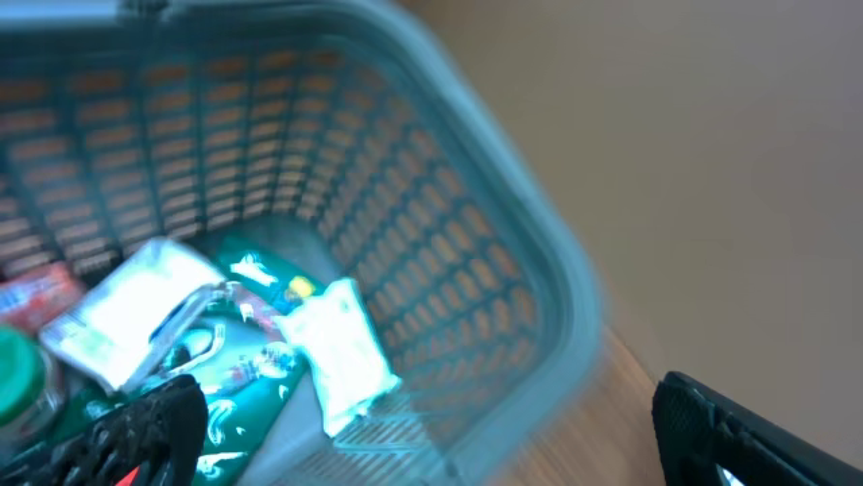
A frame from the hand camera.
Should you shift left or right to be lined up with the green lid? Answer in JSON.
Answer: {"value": "left"}
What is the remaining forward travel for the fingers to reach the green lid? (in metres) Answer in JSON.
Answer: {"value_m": 0.131}
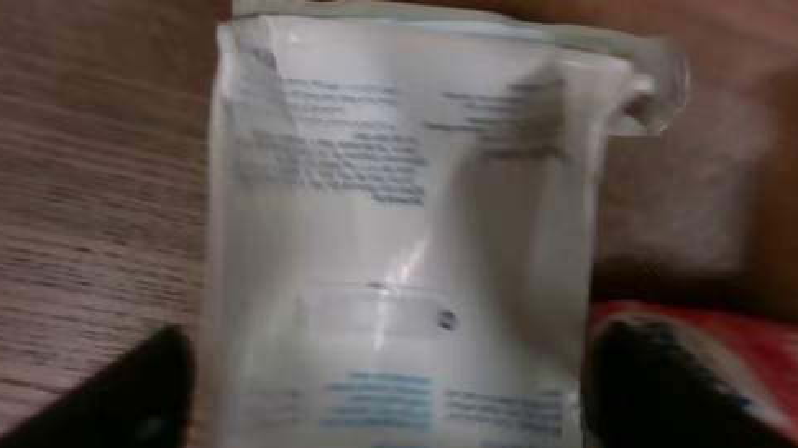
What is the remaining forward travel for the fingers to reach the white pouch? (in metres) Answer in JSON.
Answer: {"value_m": 0.019}
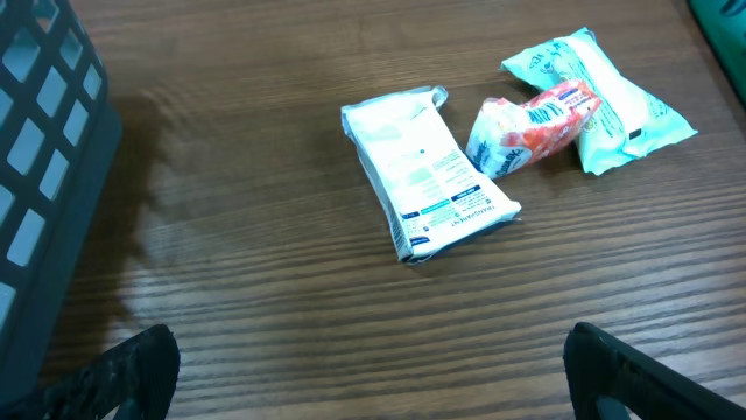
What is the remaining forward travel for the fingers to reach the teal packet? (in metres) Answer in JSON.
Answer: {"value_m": 0.174}
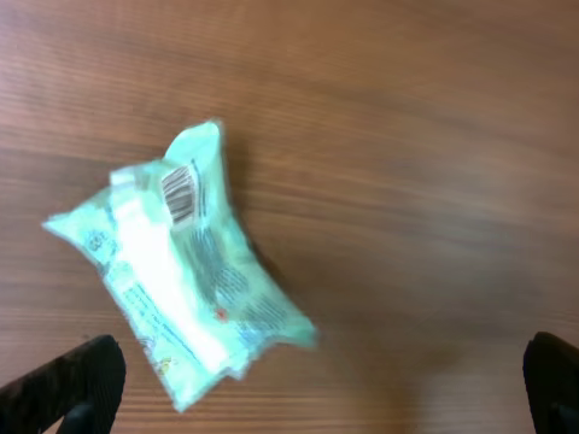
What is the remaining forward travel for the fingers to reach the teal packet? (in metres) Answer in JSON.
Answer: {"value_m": 0.069}
